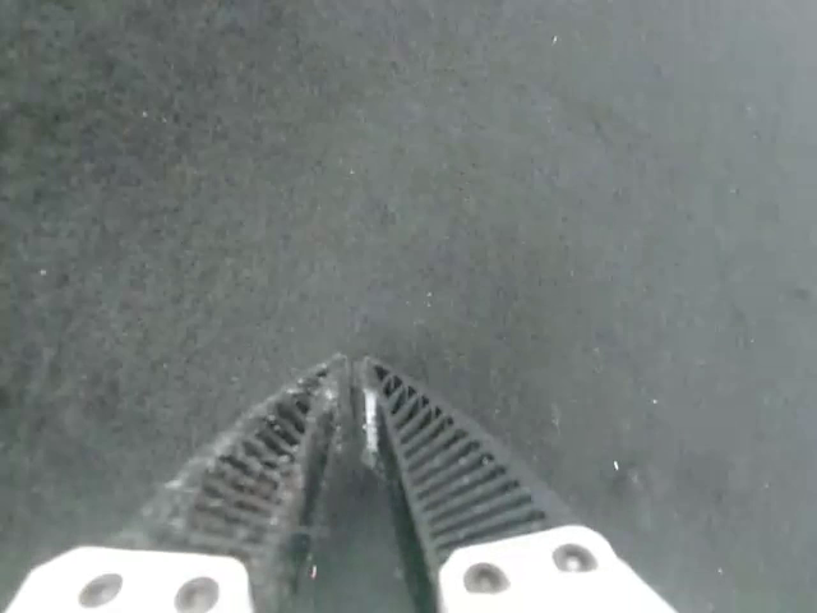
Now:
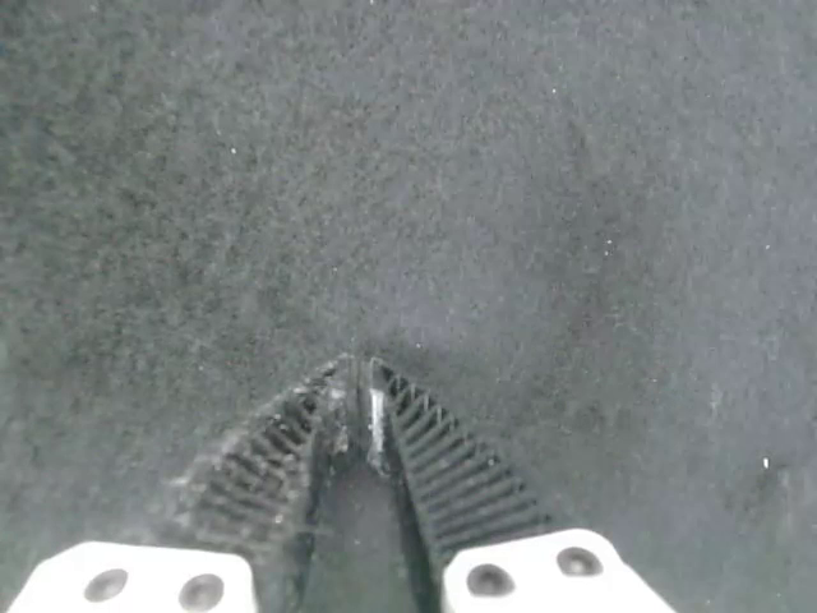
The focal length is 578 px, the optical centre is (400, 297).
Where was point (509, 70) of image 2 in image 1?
[310, 159]
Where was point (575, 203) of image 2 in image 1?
[392, 265]
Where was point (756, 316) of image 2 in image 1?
[577, 335]
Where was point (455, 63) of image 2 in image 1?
[256, 160]
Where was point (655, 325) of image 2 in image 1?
[488, 360]
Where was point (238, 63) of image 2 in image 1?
[39, 191]
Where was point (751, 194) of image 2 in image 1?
[550, 231]
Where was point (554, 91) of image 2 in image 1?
[355, 171]
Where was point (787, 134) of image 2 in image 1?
[572, 175]
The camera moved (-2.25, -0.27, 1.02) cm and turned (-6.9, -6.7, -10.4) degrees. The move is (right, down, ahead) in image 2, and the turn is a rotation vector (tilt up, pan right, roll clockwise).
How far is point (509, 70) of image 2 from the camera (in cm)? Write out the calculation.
Match in image 1: (310, 159)
Lens distortion: small
Corrected for the turn = (310, 159) rotated by (6.9, 6.7, 10.4) degrees = (409, 76)
Disparity in x = 409 − 509 = -100 px
Pixels from centre = 409 − 400 = 9 px
Depth = (focal length × move right − pixels from centre × move ahead) ÷ disparity = (578 × (-2.25) − 9 × 1.02) ÷ (-100) = (-1300.5 − 9.18) ÷ (-100) = -1309.68 ÷ (-100) = 13.1 cm
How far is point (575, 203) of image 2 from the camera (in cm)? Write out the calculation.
Match in image 1: (392, 265)
Lens distortion: small
Corrected for the turn = (392, 265) rotated by (6.9, 6.7, 10.4) degrees = (472, 200)
Disparity in x = 472 − 575 = -103 px
Pixels from centre = 472 − 400 = 72 px
Depth = (focal length × move right − pixels from centre × move ahead) ÷ disparity = (578 × (-2.25) − 72 × 1.02) ÷ (-103) = (-1300.5 − 73.44) ÷ (-103) = -1373.94 ÷ (-103) = 13.3 cm
